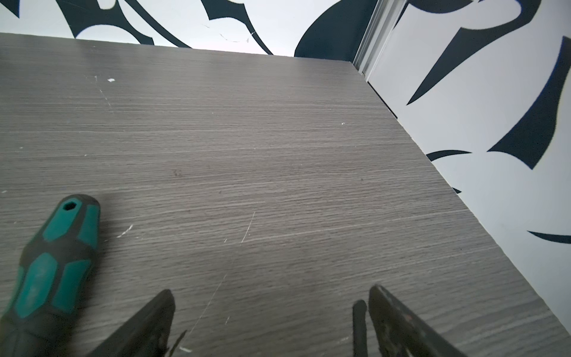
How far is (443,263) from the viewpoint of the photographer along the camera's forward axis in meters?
0.174

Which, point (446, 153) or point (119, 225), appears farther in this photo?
point (446, 153)

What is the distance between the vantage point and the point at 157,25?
1.115ft

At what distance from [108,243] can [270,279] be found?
0.119 meters

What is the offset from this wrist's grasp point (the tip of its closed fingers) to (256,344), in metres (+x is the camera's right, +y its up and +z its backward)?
(-0.015, -0.043, -0.026)

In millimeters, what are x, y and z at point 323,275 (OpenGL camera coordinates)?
(33, -68, -151)

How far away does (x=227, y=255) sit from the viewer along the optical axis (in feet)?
0.490

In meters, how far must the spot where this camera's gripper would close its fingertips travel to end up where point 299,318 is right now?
0.052

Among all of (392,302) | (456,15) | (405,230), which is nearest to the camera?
(392,302)

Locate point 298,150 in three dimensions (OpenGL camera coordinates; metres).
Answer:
(0.021, 0.030, -0.231)

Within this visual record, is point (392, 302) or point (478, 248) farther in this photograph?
point (478, 248)

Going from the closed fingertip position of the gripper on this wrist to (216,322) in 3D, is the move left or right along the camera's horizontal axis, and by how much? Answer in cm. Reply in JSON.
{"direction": "left", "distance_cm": 4.0}

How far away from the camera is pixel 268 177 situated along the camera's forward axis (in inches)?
7.88

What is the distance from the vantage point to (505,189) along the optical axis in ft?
0.769

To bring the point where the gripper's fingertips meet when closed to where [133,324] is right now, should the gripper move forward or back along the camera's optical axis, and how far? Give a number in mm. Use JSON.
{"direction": "back", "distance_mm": 27}

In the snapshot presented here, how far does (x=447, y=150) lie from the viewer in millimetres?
295

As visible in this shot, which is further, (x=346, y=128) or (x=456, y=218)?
(x=346, y=128)

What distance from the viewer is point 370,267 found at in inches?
6.32

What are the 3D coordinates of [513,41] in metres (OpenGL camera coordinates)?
(0.256, 0.140, -0.219)

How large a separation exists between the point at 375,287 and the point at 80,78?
0.379 m

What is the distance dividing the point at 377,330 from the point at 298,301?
60 millimetres

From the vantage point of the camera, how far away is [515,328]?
149mm

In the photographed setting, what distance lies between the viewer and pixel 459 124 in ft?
0.907

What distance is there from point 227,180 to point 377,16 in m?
0.417

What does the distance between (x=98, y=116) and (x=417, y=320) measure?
1.009 ft

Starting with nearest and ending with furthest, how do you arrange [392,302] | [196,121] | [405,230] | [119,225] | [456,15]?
[392,302], [119,225], [405,230], [196,121], [456,15]

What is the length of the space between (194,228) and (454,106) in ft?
1.184
